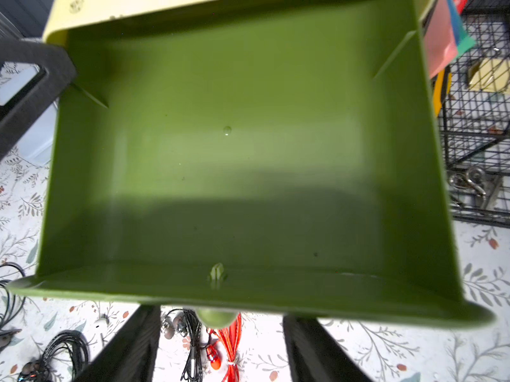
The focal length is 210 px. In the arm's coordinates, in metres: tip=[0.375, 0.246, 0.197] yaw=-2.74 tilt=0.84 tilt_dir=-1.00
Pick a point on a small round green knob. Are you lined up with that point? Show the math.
Small round green knob: pixel (214, 319)
Going straight down, the gripper lands at: (228, 307)
Offset right in the picture ≈ -0.006 m
Offset up in the picture ≈ -0.005 m
Picture right, in the arm's axes = (cos(yaw), sin(yaw)) = (cos(-2.74), sin(-2.74)) = (-0.920, -0.391)
Picture up, in the arm's axes = (-sin(yaw), cos(yaw)) = (0.391, -0.920)
Move = offset right × picture right + offset up × picture up = -0.006 × (-0.920, -0.391) + (-0.005) × (0.391, -0.920) = (0.004, 0.007) m
New position = tip + move = (0.375, 0.246) + (0.004, 0.007) = (0.379, 0.253) m
Distance to move = √(0.004² + 0.007²) = 0.008 m
Lined up (within 0.02 m)? 0.008 < 0.02, so yes
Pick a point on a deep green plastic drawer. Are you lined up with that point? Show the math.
Deep green plastic drawer: pixel (226, 166)
Going straight down, the gripper lands at: (228, 307)
Offset right in the picture ≈ -0.004 m
Offset up in the picture ≈ 0.075 m
Picture right, in the arm's axes = (cos(yaw), sin(yaw)) = (cos(-2.74), sin(-2.74)) = (-0.920, -0.391)
Picture up, in the arm's axes = (-sin(yaw), cos(yaw)) = (0.391, -0.920)
Move = offset right × picture right + offset up × picture up = -0.004 × (-0.920, -0.391) + 0.075 × (0.391, -0.920) = (0.033, -0.067) m
New position = tip + move = (0.375, 0.246) + (0.033, -0.067) = (0.408, 0.179) m
Distance to move = √(0.033² + (-0.067)²) = 0.075 m
Lined up (within 0.02 m)? 0.075 ≥ 0.02, so no
